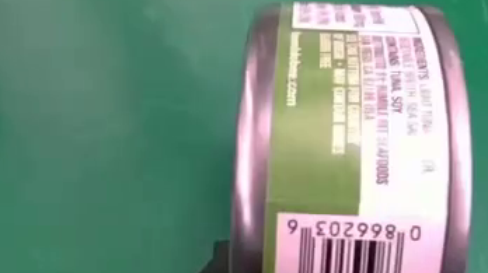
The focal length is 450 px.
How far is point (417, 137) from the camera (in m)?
0.068
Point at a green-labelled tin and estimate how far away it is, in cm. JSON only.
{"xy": [355, 186], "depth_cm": 6.6}
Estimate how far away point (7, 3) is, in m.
0.172
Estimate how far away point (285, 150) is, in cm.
6.7
